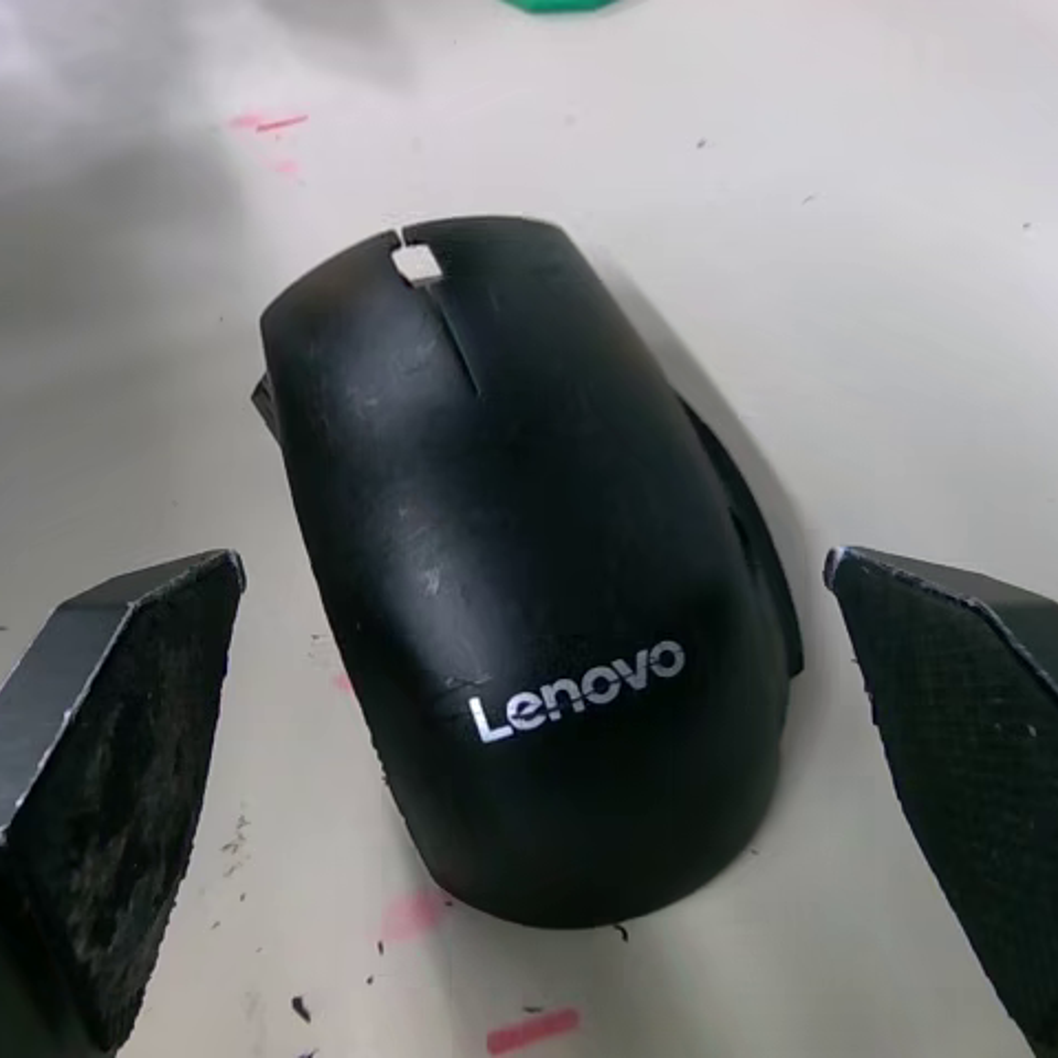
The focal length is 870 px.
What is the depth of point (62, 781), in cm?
6.1
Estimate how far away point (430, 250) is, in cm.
15.5
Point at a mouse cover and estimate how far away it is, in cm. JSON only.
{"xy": [508, 583], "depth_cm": 11.5}
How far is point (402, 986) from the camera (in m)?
0.118
